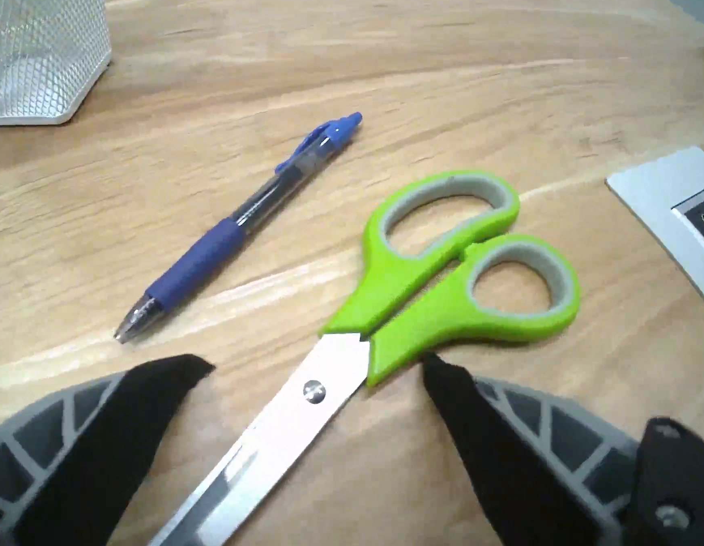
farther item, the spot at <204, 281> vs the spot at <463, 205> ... The spot at <463, 205>.
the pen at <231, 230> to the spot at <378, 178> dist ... 70 mm.
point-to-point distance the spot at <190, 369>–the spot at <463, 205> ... 125 mm.
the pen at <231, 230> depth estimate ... 133 mm.
